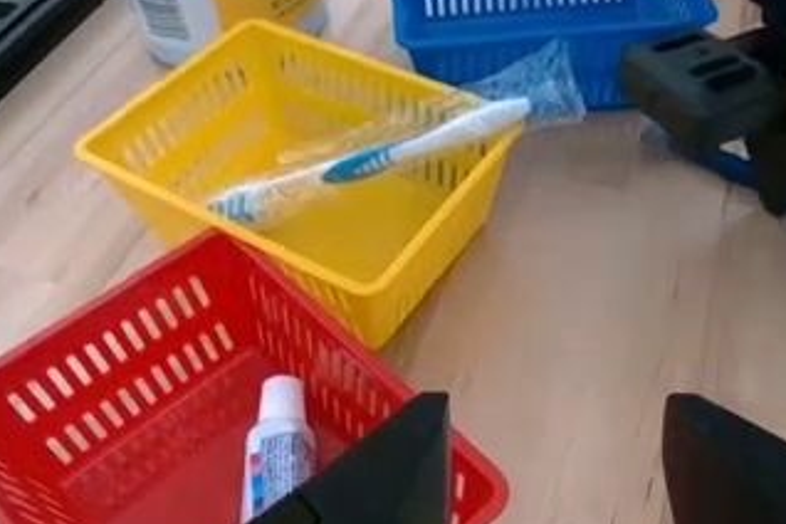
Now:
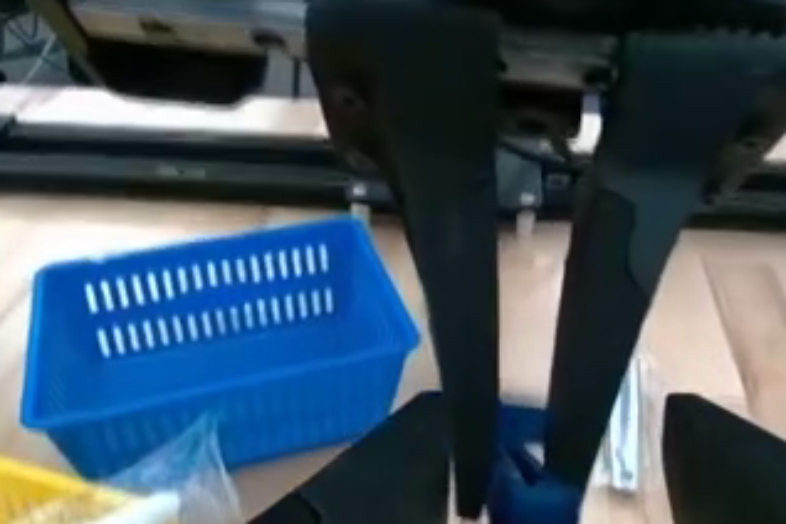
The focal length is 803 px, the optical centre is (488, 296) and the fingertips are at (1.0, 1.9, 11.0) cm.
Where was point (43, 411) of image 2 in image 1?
[410, 35]
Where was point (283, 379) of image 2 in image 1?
[593, 34]
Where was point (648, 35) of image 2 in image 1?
out of view
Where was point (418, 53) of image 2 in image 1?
out of view
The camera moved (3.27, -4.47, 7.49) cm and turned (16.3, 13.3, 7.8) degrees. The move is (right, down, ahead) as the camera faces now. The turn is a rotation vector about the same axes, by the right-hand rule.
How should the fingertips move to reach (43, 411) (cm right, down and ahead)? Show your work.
Same point in image 1: (410, 35)
Lens distortion: small
Corrected for the turn = (410, 35) rotated by (-16.3, -13.3, -7.8) degrees = (202, 291)
Disparity in x = 202 − 43 = 159 px
Pixels from centre = 202 − 488 = -286 px
Depth = (focal length × move right − pixels from centre × move ahead) / disparity = (803 × 3.27 − (-286) × 7.49) / 159 = (2625.81 − (-2142.14)) / 159 = 4767.95 / 159 = 30.0 cm
Right of the camera ≈ -16.8 cm
Down from the camera ≈ 4.3 cm
Offset = (right, down, depth) − fingertips = (-16.8, 4.3, 30.0) − (1.0, 1.9, 11.0) = (-17.8, 2.4, 19.0) cm
Would closing now pinch that exact spot? no
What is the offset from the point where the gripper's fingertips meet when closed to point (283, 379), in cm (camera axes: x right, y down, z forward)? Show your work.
Same point in image 1: (593, 34)
Lens distortion: small
Corrected for the turn = (593, 34) rotated by (-16.3, -13.3, -7.8) degrees = (385, 273)
Disparity in y = 273 − 379 = -106 px
Pixels from centre = 273 − 296 = -23 px
Depth = (focal length × move down − pixels from centre × move ahead) / disparity = (803 × (-4.47) − (-23) × 7.49) / (-106) = (-3589.41 − (-172.27)) / (-106) = -3417.14 / (-106) = 32.2 cm
Right of the camera = (x − centre x) × depth / focal length = (283 − 488) × 32.2 / 803 = -8.2 cm
Down from the camera = (y − centre y) × depth / focal length = (379 − 296) × 32.2 / 803 = 3.3 cm
Offset = (right, down, depth) − fingertips = (-8.2, 3.3, 32.2) − (1.0, 1.9, 11.0) = (-9.2, 1.4, 21.2) cm
Would closing now pinch that exact spot? no
